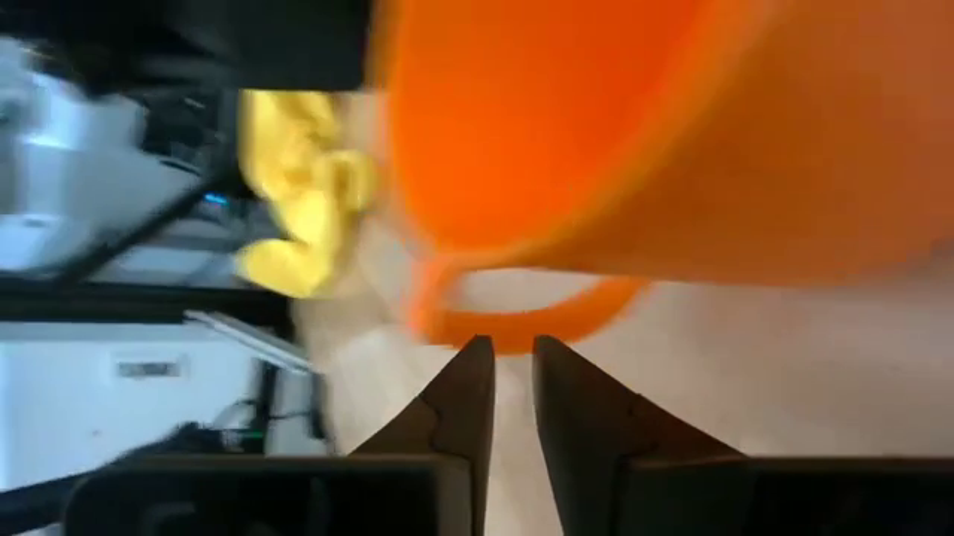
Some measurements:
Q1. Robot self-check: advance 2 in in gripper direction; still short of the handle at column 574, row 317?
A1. No

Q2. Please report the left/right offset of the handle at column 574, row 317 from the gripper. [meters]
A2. 0.017 m to the right

